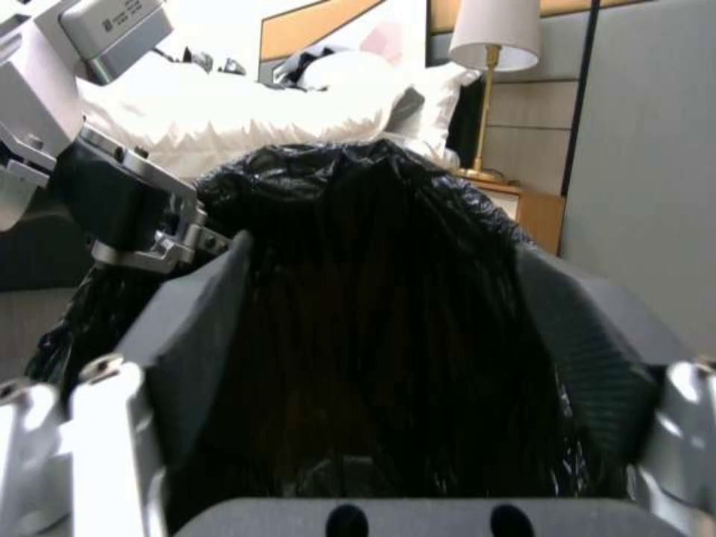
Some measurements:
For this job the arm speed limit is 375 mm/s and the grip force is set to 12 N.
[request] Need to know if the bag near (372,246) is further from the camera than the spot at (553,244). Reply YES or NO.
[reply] NO
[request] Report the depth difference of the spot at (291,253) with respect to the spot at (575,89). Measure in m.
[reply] -1.03
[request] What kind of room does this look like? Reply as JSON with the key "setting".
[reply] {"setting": "bedroom"}
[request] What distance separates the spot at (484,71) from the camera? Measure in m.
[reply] 1.45
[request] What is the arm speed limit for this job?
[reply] The arm speed limit is 375 mm/s.
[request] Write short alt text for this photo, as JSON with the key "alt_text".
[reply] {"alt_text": "A gripper's fingers reach around an open black plastic bag, with white bedding and a lamp behind it and another robot arm at the left."}
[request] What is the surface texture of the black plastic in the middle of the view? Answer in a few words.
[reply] Shiny and wrinkled
